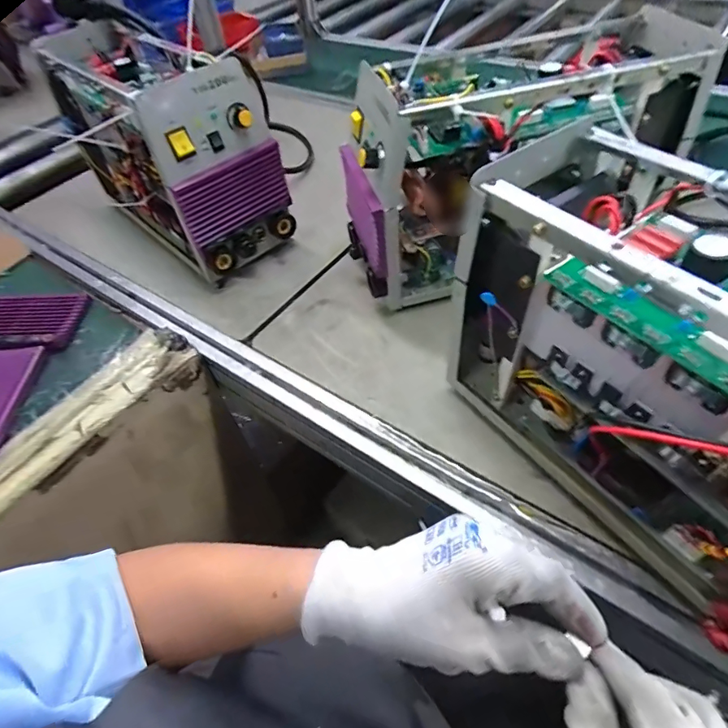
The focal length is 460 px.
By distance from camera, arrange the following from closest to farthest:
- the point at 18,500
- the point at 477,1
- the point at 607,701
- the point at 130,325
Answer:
the point at 607,701
the point at 18,500
the point at 130,325
the point at 477,1

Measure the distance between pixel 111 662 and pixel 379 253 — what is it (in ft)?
1.37

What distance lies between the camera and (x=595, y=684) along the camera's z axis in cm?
22.3

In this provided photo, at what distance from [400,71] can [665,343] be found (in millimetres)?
392

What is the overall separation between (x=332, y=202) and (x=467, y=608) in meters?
0.61

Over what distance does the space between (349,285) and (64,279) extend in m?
0.42

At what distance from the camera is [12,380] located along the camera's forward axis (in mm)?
506

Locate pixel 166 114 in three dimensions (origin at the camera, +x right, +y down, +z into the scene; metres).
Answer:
(-0.224, -0.283, 0.524)

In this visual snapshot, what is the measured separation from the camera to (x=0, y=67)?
113.7 cm

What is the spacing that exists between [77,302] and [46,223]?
0.35 meters

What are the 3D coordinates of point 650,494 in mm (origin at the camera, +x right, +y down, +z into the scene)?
(235, 107, 378)

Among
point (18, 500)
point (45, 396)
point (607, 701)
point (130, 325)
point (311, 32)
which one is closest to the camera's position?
point (607, 701)

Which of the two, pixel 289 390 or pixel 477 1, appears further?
pixel 477 1

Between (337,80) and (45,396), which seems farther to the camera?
(337,80)

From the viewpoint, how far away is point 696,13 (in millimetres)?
1296

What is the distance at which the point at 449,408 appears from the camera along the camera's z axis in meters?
0.49

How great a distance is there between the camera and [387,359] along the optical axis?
54.4 cm

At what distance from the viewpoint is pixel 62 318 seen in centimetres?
59.7

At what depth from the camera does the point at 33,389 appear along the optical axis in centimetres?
52.6

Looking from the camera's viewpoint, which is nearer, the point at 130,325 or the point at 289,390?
the point at 289,390

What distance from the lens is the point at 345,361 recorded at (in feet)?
1.79

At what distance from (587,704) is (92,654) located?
259 mm

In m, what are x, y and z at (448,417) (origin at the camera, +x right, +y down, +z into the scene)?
(0.089, 0.057, 0.490)
